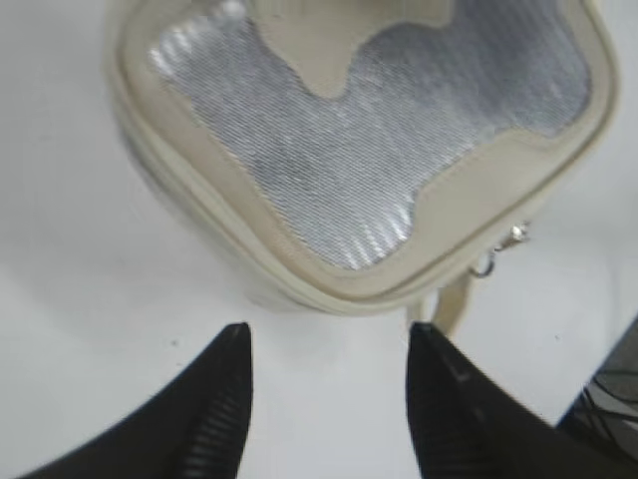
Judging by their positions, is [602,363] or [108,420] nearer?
[108,420]

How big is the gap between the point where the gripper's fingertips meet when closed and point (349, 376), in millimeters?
200

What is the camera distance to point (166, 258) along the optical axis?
29.3 centimetres

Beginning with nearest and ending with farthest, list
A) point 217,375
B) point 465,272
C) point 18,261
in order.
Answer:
point 217,375 → point 18,261 → point 465,272

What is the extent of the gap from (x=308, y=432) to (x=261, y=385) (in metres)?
0.041

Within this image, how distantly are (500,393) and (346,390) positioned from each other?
23.5 cm

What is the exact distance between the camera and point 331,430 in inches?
11.95

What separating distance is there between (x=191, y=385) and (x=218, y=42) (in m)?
0.263

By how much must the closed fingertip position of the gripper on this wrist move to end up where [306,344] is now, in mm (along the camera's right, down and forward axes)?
(-11, 40, 186)

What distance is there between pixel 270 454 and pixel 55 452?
0.388ft

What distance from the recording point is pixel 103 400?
0.277 meters

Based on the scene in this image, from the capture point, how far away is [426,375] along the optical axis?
10.1 centimetres

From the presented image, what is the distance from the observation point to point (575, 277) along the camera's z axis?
13.98 inches

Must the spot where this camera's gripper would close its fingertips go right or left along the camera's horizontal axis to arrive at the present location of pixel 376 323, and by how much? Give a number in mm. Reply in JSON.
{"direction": "right", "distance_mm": 34}

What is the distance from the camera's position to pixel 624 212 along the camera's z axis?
37.1 cm

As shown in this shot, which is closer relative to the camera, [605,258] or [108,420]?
[108,420]

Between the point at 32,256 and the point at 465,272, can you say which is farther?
the point at 465,272

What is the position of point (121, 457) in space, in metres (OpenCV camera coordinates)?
(-0.027, 0.031, 0.066)

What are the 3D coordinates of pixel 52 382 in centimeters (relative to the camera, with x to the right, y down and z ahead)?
(-14.7, 8.8, 27.3)

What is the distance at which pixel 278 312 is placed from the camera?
304mm

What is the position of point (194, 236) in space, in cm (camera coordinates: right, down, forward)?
(-7.5, 0.8, 29.8)

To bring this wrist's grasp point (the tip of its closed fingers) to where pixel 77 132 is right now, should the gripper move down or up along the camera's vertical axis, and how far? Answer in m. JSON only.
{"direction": "up", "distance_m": 0.089}

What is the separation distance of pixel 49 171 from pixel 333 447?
0.769 ft

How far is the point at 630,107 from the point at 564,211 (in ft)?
0.340

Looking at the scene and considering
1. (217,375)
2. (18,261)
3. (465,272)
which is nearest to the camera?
(217,375)

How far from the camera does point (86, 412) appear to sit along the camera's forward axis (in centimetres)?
27.5

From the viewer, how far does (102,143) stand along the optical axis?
0.291 m
